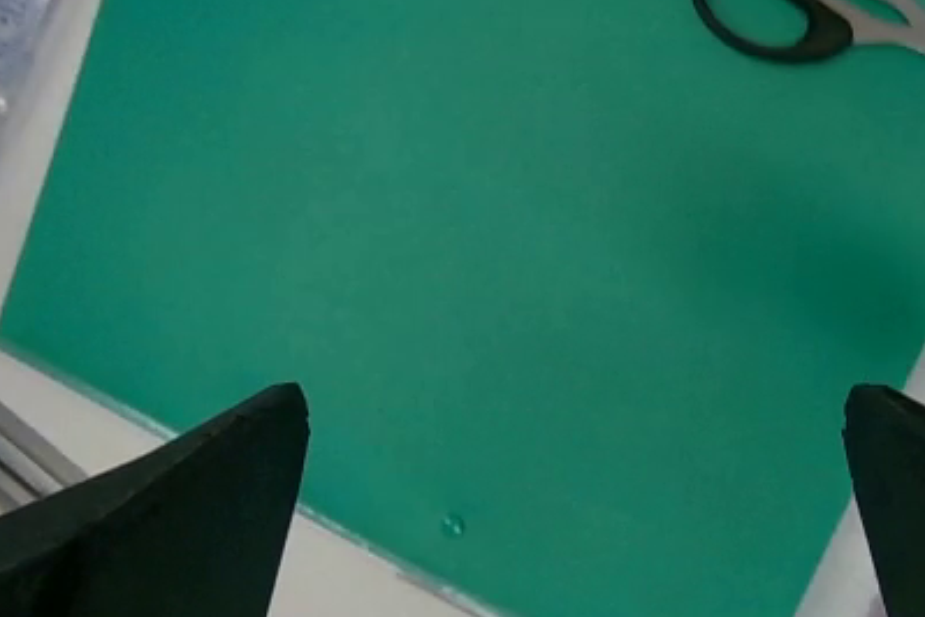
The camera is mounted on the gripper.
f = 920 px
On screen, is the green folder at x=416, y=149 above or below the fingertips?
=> above
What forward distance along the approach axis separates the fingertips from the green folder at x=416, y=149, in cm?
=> 15.4 cm
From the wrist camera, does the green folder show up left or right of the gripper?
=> left
